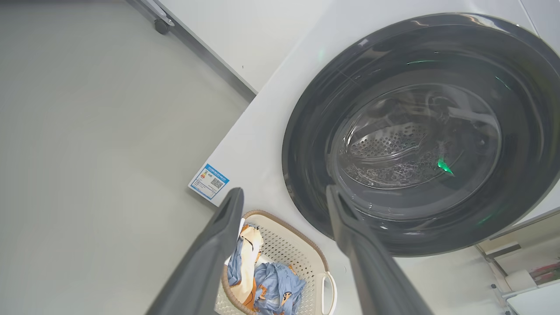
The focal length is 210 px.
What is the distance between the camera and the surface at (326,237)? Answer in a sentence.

The camera depth at the surface at (326,237) is 56.9cm.

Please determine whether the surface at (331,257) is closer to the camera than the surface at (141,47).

Yep.

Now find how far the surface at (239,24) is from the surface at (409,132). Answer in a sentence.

Taking depth into account, the surface at (409,132) and the surface at (239,24) are 77.0cm apart.

